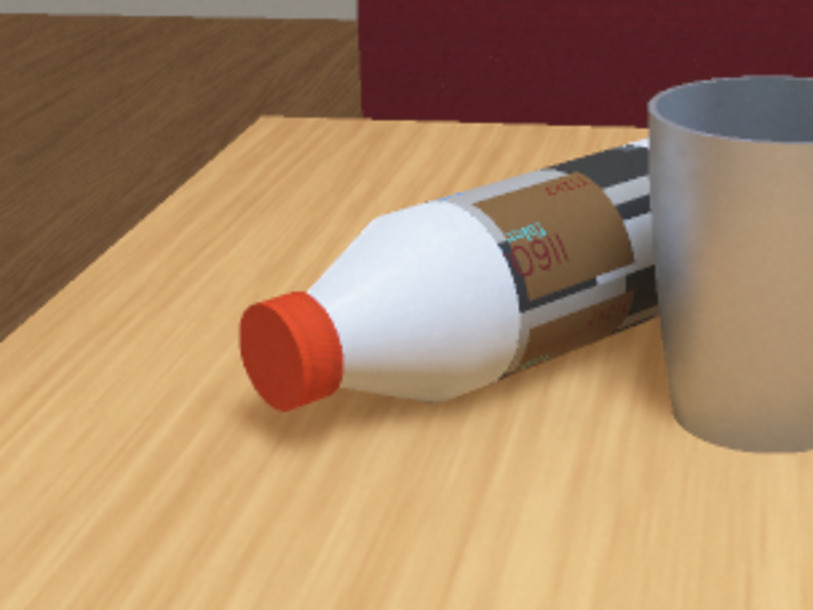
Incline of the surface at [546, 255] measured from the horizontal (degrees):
58
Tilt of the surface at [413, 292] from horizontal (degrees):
56
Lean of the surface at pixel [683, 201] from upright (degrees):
4
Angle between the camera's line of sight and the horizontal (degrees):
22
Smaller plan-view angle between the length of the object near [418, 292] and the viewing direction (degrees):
51
